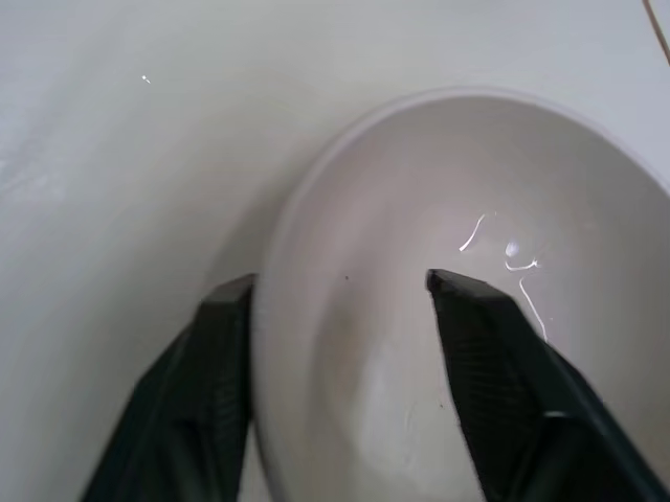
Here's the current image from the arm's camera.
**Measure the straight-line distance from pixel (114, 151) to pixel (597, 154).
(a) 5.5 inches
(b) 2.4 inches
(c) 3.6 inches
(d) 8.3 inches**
a

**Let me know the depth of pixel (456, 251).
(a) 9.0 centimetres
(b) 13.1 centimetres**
b

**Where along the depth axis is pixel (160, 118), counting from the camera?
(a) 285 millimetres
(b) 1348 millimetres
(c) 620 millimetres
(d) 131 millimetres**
d

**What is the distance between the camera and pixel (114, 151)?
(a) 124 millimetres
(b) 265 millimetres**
a

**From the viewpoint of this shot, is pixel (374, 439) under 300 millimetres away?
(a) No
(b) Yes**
b

